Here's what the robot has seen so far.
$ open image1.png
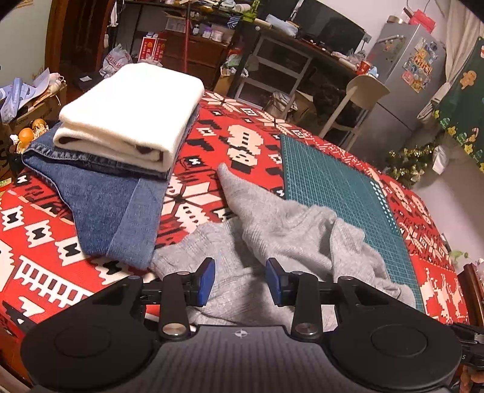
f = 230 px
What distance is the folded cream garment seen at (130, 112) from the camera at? ~19.9 cm
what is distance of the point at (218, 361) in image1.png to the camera ~4.8 cm
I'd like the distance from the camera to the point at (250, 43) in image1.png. ~120.9 cm
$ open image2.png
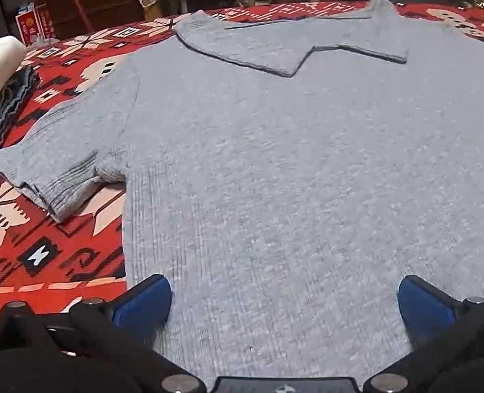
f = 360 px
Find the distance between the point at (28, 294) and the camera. ~16.7 cm
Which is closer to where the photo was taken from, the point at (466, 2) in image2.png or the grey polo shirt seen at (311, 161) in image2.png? the grey polo shirt seen at (311, 161) in image2.png
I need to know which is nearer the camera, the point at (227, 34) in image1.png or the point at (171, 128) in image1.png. the point at (171, 128) in image1.png
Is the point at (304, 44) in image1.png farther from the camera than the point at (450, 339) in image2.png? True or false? true
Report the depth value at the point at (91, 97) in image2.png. ~30.1 cm
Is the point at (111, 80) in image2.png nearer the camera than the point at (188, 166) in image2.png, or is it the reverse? the point at (188, 166) in image2.png
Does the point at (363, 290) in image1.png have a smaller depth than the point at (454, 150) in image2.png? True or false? true
